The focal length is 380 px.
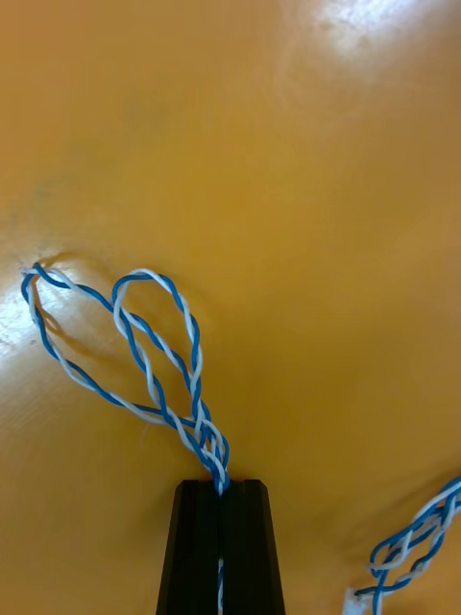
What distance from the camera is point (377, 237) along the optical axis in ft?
0.278

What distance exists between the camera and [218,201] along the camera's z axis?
0.083 meters

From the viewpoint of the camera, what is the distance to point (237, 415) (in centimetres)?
9.6

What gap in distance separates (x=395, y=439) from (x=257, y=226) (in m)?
0.065

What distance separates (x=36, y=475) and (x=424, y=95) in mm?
130

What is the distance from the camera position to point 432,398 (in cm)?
9.4

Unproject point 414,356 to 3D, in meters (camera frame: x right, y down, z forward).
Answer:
(0.047, 0.012, 0.092)

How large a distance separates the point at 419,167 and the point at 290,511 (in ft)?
0.303

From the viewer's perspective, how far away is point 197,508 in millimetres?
91

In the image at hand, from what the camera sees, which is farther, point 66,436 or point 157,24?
point 66,436

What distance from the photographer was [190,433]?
0.098 metres

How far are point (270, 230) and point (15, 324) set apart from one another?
64 mm

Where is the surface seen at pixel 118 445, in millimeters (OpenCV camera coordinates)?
(-27, 36, 99)

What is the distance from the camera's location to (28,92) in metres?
0.078

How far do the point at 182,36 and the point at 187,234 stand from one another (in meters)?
0.039

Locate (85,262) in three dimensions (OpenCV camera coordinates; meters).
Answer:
(-0.031, -0.010, 0.087)

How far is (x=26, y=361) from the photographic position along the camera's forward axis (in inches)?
3.65

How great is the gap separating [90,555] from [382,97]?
13.9 centimetres

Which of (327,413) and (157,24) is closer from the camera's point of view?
(157,24)

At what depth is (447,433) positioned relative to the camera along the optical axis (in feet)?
0.318
